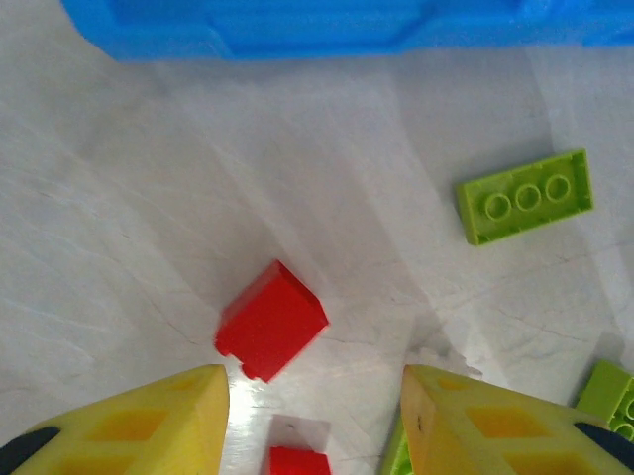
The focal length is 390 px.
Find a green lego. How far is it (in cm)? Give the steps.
Location: (507, 203)
Endpoints: (460, 217), (589, 179)
Apparent size = √((589 - 460)² + (217 - 179)²) = 134 px
Actual size ≈ 6.6 cm
Depth = focal length · actual size / apparent size = 390 · 6.6 / 134 = 19.2 cm
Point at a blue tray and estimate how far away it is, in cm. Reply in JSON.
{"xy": [135, 30], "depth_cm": 11.7}
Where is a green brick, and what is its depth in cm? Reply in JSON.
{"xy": [399, 452], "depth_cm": 20.2}
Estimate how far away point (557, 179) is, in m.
0.191
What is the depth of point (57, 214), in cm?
17.5
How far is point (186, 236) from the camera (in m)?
0.183
